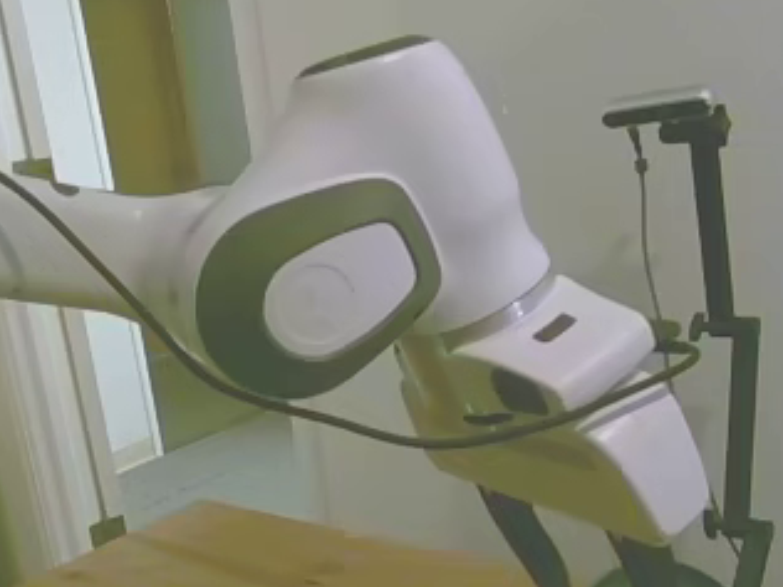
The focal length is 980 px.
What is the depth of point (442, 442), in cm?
58.1
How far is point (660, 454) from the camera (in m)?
0.434
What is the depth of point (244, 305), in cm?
40.2
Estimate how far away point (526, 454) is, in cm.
50.5
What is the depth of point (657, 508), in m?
0.435
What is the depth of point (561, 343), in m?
0.440
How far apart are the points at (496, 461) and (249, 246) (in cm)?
20.8
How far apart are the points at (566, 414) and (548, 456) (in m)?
0.067
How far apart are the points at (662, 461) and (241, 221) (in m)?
0.212
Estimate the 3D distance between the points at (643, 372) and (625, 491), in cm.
5.5
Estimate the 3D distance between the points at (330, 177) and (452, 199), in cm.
5.5
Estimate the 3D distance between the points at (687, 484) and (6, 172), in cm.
35.3
